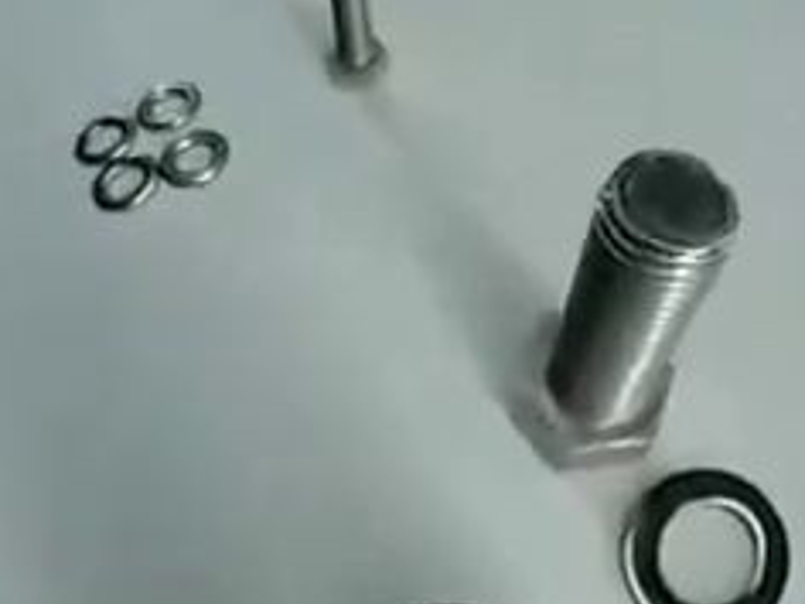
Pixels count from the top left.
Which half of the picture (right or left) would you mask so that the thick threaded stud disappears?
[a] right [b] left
a

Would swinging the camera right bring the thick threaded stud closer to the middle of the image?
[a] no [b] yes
b

